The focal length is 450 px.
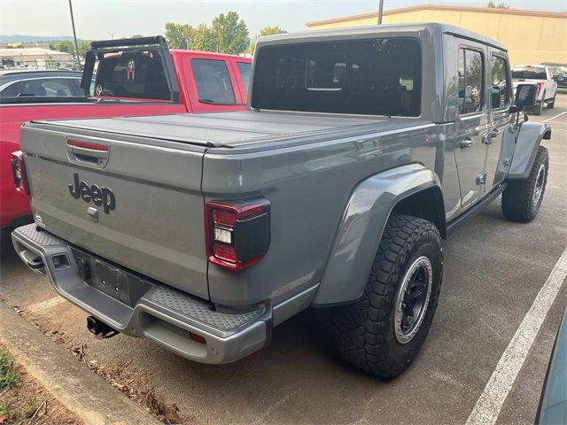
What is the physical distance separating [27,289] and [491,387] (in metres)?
3.55

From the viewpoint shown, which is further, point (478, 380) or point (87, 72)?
point (87, 72)

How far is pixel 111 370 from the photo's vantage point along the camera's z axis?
2703mm

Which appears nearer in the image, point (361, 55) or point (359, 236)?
point (359, 236)

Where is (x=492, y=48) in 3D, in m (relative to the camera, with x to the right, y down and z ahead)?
(1.94, -1.53, 4.18)

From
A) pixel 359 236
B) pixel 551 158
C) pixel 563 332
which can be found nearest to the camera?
pixel 563 332

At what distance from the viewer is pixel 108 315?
2.26 metres

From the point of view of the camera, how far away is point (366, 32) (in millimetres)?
3377

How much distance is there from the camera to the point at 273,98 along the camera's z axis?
13.4ft

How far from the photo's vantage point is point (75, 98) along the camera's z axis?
505 cm

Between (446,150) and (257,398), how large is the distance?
2094 millimetres

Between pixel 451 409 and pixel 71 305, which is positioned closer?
pixel 451 409

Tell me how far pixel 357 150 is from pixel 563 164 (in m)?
8.95

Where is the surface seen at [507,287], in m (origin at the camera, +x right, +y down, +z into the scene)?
(1.91, 0.64, 3.83)

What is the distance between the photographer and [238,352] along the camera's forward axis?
1.83 m

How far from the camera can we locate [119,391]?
240cm

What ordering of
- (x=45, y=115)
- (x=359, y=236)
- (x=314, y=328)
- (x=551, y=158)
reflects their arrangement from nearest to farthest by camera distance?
(x=359, y=236), (x=314, y=328), (x=45, y=115), (x=551, y=158)

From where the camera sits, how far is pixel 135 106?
4621mm

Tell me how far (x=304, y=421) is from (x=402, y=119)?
2.10 meters

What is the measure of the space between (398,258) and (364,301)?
30cm

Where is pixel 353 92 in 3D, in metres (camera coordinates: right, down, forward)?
(0.54, -0.93, 3.50)

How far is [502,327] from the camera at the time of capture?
321 centimetres

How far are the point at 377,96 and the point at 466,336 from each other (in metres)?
1.82
